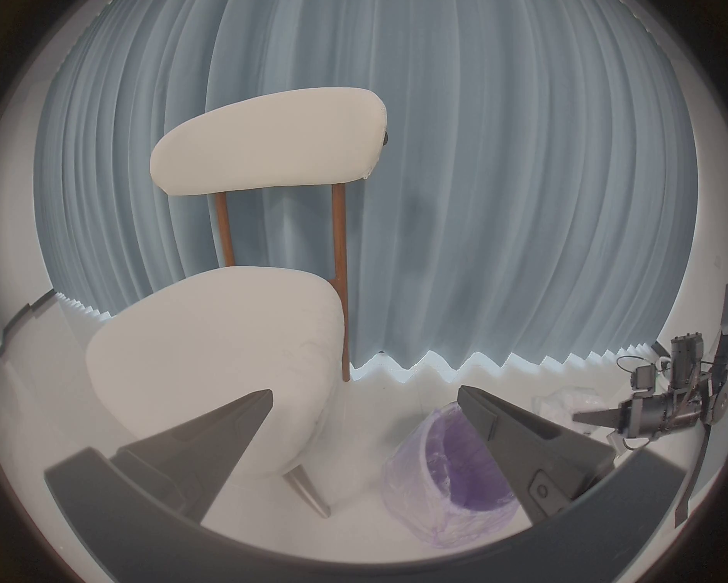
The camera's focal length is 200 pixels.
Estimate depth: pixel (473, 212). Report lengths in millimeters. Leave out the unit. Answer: 515
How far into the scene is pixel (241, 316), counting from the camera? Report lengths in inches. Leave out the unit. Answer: 9.6
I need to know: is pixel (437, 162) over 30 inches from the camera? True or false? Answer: False.
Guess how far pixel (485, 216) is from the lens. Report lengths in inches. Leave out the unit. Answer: 20.4
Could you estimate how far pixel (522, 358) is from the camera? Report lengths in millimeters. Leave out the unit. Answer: 772
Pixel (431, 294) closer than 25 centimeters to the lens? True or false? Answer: False.
